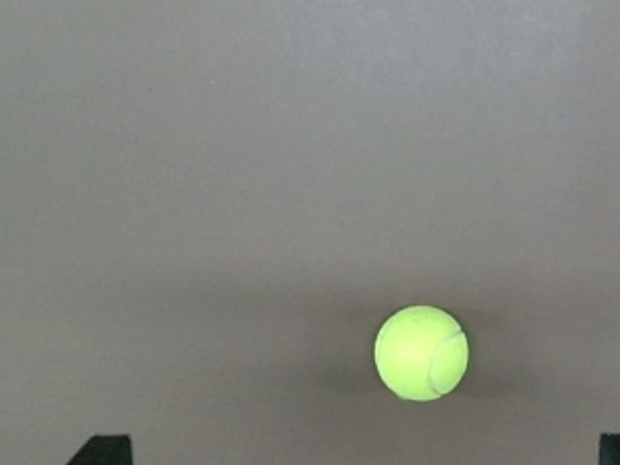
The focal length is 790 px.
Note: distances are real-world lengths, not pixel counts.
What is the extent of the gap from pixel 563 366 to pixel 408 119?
0.22 metres

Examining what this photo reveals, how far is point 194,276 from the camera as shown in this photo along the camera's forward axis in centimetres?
61.9

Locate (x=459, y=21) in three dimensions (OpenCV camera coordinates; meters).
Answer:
(0.108, -0.153, 0.553)

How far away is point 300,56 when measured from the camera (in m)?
0.58

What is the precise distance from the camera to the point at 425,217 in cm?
58.2

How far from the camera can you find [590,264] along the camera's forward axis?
0.57 meters

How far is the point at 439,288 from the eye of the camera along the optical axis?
59.0cm

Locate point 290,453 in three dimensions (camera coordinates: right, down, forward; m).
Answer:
(-0.013, 0.168, 0.631)

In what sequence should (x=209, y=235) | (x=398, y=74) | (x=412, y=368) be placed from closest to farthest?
1. (x=412, y=368)
2. (x=398, y=74)
3. (x=209, y=235)

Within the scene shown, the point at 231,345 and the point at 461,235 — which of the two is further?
the point at 231,345

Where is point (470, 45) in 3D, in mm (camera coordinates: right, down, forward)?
(115, -135, 555)

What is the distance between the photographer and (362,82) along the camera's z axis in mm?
572

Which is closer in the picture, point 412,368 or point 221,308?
point 412,368

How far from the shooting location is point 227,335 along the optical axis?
62.3 centimetres

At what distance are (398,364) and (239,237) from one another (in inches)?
6.18

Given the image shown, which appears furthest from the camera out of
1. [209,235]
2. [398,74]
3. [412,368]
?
[209,235]

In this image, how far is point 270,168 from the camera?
0.59 m

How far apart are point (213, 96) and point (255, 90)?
32 mm

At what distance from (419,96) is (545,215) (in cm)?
12.8

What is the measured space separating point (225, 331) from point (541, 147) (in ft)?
0.90

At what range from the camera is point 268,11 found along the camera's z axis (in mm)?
574

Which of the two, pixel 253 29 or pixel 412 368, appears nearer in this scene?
pixel 412 368

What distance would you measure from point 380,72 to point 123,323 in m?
0.27
